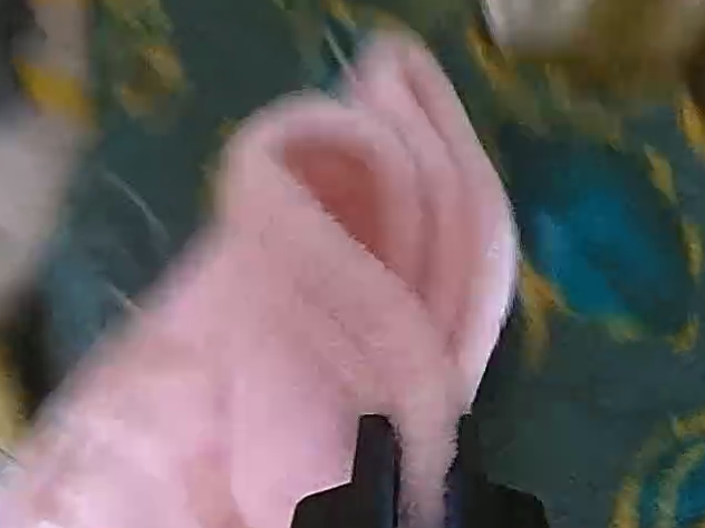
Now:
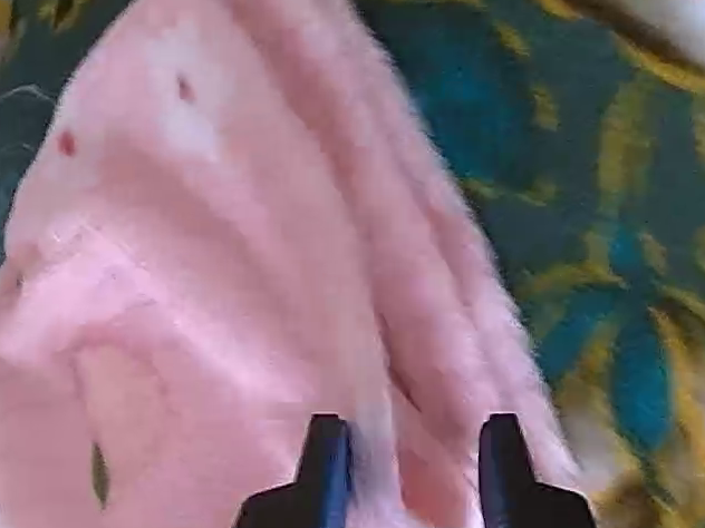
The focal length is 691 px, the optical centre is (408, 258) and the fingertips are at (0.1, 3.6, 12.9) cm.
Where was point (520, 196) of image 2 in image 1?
[666, 340]
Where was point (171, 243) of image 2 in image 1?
[267, 380]
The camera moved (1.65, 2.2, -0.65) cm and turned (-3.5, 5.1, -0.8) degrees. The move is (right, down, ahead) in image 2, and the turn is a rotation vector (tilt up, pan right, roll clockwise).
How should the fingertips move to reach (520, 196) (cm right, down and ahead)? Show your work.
Same point in image 1: (666, 340)
Lens distortion: large, but it has little effect on this depth
Without the rotation = (666, 340) rotated by (3.5, -5.1, 0.8) degrees = (596, 299)
Disparity in y = 299 − 196 = 103 px
Pixels from centre = 299 − 258 = 41 px
Depth = (focal length × move down − pixels from centre × move ahead) ÷ disparity = (691 × 2.2 − 41 × (-0.65)) ÷ 103 = (1520.2 − (-26.65)) ÷ 103 = 1546.85 ÷ 103 = 15.0 cm
Right of the camera = (x − centre x) × depth ÷ focal length = (520 − 408) × 15.0 ÷ 691 = 2.4 cm
Down from the camera = (y − centre y) × depth ÷ focal length = (196 − 258) × 15.0 ÷ 691 = -1.3 cm
Offset = (right, down, depth) − fingertips = (2.4, -1.3, 15.0) − (0.1, 3.6, 12.9) = (2.3, -4.9, 2.1) cm
Between the fingers? no
